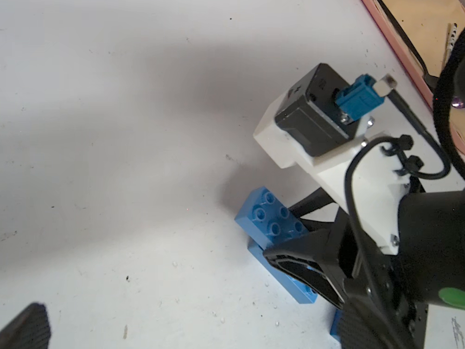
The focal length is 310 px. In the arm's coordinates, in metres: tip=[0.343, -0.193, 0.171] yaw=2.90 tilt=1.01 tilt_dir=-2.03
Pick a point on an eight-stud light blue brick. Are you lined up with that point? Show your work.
Eight-stud light blue brick: at (271, 226)
Going straight down, the gripper lands at: (119, 318)
Error right in the picture ≈ 0.104 m
Error up in the picture ≈ 0.059 m
Picture right, in the arm's axes = (cos(yaw), sin(yaw)) = (cos(2.90), sin(2.90)) = (-0.971, 0.239)
Picture up, in the arm's axes = (-sin(yaw), cos(yaw)) = (-0.239, -0.971)
Move = error right · picture right + error up · picture up = 0.104 · (-0.971, 0.239) + 0.059 · (-0.239, -0.971) = (-0.115, -0.032) m
Goal = tip + move = (0.343, -0.193) + (-0.115, -0.032) = (0.228, -0.225) m
Distance to move = √((-0.115)² + (-0.032)²) = 0.119 m
Lined up (within 0.02 m)? 0.119 ≥ 0.02, so no
